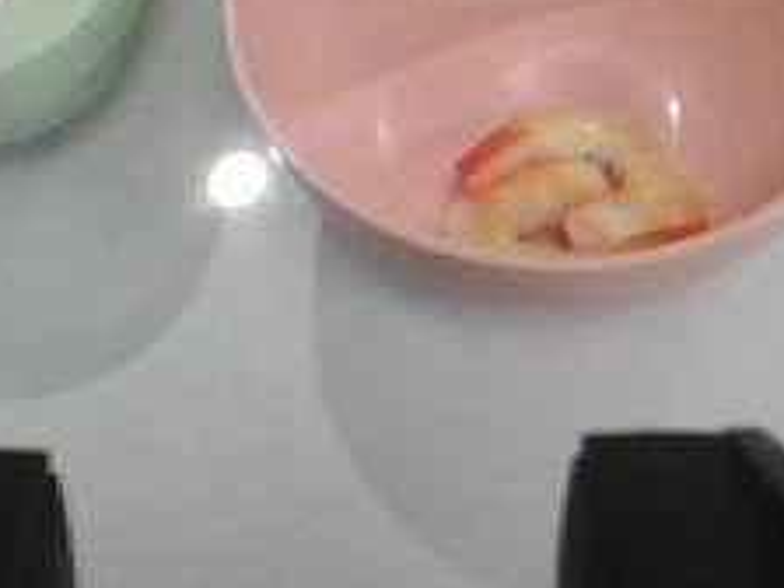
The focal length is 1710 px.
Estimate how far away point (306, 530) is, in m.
0.344
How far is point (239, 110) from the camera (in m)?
0.404
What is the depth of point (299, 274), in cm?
37.7
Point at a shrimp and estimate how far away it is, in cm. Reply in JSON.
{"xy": [554, 180], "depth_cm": 35.1}
